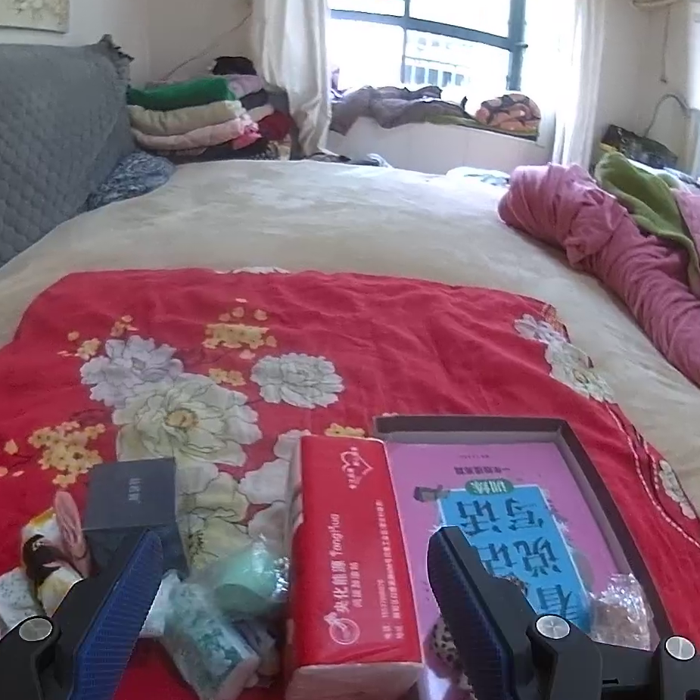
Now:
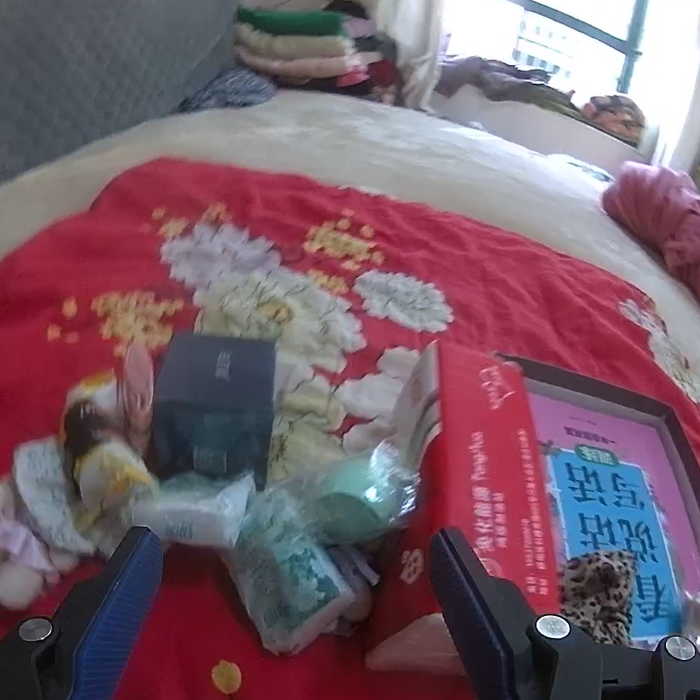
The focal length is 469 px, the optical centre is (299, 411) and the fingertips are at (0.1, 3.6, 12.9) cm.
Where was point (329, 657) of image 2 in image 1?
out of view
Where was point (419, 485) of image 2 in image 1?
[289, 567]
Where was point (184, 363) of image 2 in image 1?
[103, 495]
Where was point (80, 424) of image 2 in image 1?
[34, 556]
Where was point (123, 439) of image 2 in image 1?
[69, 565]
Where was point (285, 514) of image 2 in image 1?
[196, 603]
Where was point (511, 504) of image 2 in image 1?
[367, 569]
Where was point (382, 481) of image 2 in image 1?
[259, 569]
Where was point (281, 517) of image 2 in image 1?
[193, 606]
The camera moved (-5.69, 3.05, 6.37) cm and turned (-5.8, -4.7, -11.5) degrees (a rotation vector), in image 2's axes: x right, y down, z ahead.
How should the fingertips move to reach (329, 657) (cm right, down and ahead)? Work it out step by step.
Same point in image 1: out of view, so can't triangulate
Estimated depth ≈ 22.0 cm
Right of the camera ≈ 1.6 cm
Down from the camera ≈ 12.8 cm
From the fingertips = (right, down, depth) − fingertips = (1.6, 12.8, 22.0) − (0.1, 3.6, 12.9) = (1.5, 9.2, 9.1) cm
Is that point where the fingertips would close? no
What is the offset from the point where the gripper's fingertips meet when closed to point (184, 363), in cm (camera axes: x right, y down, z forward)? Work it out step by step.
Same point in image 1: (103, 495)
Lens distortion: too large to triangulate
Estimated depth ≈ 28.4 cm
Right of the camera ≈ -7.1 cm
Down from the camera ≈ -3.0 cm
From the fingertips = (right, down, depth) − fingertips = (-7.1, -3.0, 28.4) − (0.1, 3.6, 12.9) = (-7.2, -6.6, 15.5) cm
Is that point where the fingertips would close? no
